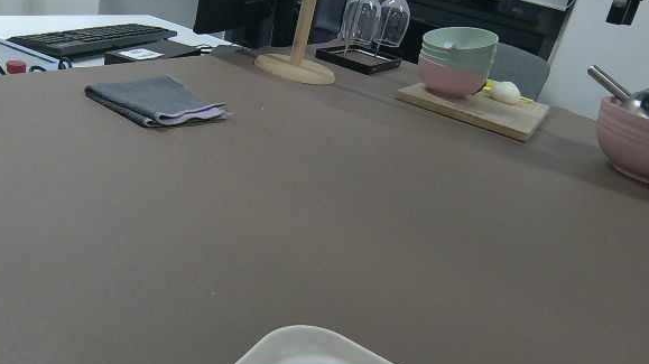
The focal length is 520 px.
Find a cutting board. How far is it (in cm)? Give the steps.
Location: (516, 122)
Endpoints: (400, 100), (539, 123)
Apparent size = √((539 - 400)² + (123 - 100)²) = 141 px
Actual size ≈ 25.6 cm
Distance = focal length × actual size / apparent size = 520 × 25.6 / 141 = 94.4 cm
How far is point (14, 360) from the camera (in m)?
0.26
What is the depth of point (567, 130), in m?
1.02
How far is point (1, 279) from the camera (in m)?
0.30
